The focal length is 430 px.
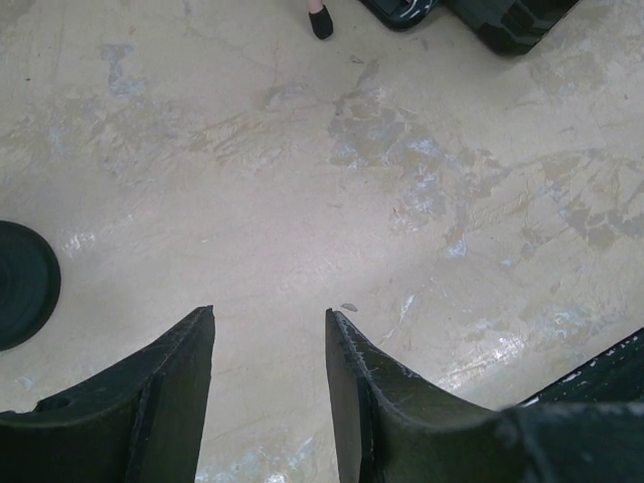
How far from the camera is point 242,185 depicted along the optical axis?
387 millimetres

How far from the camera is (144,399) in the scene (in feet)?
0.24

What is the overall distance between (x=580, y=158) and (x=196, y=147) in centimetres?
36.7

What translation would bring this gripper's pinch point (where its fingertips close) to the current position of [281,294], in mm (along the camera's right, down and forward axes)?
(-18, 20, 226)

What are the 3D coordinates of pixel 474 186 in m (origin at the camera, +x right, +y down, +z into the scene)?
(0.142, -0.051, 0.414)

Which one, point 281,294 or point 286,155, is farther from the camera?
point 286,155

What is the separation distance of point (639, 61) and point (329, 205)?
35.8cm

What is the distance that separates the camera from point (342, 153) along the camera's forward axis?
1.327ft

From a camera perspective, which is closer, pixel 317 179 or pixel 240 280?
pixel 240 280

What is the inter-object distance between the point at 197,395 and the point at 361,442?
5.3cm

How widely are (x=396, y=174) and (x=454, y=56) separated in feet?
0.46

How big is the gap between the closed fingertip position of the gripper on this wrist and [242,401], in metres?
0.24

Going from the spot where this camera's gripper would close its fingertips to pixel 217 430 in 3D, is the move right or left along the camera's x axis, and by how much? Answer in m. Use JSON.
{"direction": "left", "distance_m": 0.067}

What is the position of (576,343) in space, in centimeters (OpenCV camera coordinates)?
(22.6, 9.1, 39.7)

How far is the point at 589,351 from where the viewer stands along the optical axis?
39.7cm

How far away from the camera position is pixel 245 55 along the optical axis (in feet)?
1.35

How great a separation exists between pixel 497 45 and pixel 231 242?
0.32 metres

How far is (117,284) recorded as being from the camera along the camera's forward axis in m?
0.36

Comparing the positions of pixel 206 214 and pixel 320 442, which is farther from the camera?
pixel 206 214

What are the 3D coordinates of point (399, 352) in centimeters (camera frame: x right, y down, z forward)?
(6.6, 9.6, 37.6)

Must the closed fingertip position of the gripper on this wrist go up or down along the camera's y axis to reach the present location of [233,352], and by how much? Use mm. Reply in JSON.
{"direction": "down", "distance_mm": 68}

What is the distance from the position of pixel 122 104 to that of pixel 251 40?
13.7 centimetres

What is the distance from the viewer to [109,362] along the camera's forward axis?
345 mm

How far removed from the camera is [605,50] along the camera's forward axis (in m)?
0.46

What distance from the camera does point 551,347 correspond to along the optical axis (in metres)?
0.39
